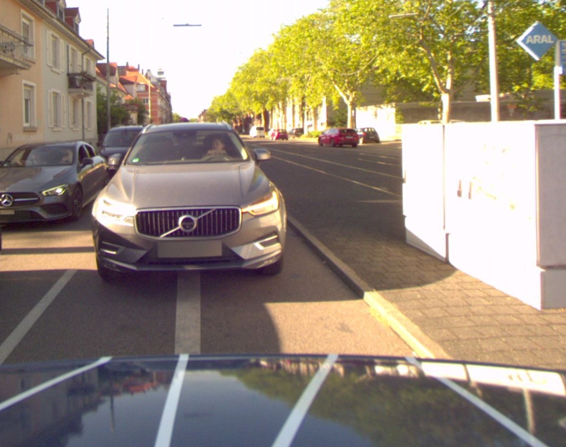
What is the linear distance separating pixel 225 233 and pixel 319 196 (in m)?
6.51

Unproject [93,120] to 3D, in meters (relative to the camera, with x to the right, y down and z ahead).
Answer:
(-14.15, -7.35, 29.93)

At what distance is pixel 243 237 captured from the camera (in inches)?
155

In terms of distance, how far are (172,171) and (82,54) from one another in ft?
84.1

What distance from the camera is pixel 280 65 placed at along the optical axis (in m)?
57.8

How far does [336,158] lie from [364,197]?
10.8m

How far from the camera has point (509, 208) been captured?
3.98 m

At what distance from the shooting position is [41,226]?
6.50 m

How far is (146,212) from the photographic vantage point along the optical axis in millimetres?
3792

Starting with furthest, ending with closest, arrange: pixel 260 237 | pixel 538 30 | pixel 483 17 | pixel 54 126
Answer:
pixel 483 17
pixel 538 30
pixel 54 126
pixel 260 237

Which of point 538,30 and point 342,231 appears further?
point 538,30

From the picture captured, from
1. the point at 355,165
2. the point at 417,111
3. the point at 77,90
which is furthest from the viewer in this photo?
the point at 417,111

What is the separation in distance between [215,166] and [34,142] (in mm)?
16832

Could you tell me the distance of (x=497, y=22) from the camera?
28513 mm

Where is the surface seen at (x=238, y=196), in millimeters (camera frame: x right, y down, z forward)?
(-463, -261, 4328)

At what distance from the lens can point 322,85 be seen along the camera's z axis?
5040 cm

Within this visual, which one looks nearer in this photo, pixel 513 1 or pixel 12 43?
pixel 12 43

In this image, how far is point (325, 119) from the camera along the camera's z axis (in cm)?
7009

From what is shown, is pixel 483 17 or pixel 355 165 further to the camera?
pixel 483 17

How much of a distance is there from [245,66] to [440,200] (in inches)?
2913

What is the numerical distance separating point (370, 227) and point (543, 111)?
162 ft

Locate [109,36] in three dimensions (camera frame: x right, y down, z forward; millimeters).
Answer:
(-14929, -15870, 33756)

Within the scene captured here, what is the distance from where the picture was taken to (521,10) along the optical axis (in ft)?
97.4
